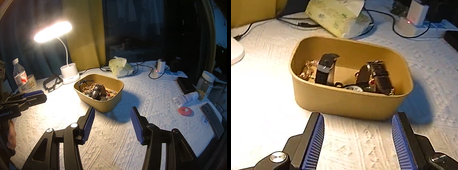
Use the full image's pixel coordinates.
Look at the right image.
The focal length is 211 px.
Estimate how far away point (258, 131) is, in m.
0.223
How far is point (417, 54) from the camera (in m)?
0.456
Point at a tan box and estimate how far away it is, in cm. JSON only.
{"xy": [350, 104], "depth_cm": 25.5}
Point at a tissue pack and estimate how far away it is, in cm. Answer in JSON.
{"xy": [338, 13], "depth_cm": 41.4}
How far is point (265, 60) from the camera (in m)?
0.333
